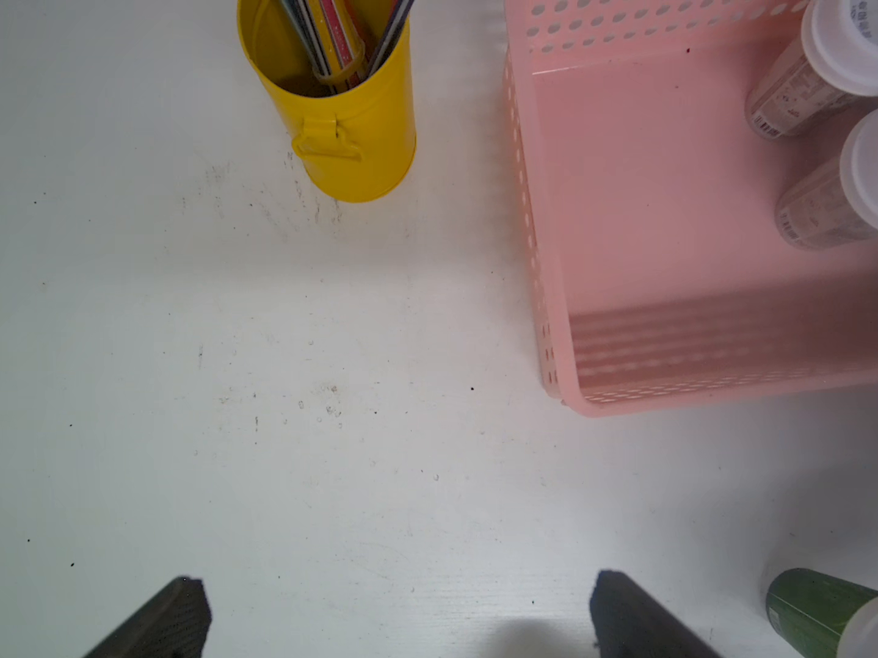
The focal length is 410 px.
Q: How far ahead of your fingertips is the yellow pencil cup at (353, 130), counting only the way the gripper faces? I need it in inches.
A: 7.8 inches.
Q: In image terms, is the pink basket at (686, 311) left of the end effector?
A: No.
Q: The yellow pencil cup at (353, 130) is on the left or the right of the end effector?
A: Left.
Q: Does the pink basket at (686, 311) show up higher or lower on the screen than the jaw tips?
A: Higher.
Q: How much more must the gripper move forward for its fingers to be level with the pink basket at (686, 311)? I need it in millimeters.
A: 217 millimeters.
